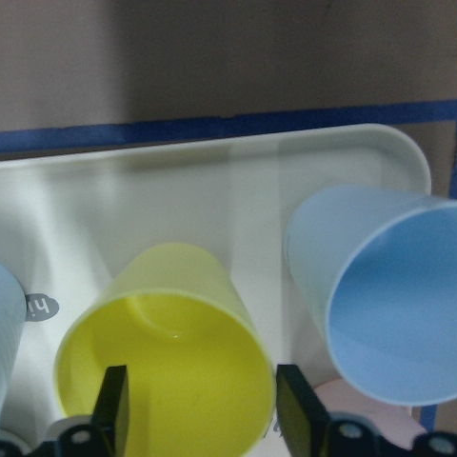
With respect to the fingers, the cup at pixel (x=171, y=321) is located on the left.
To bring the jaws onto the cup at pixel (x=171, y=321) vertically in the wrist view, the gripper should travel 0.4 centimeters up.
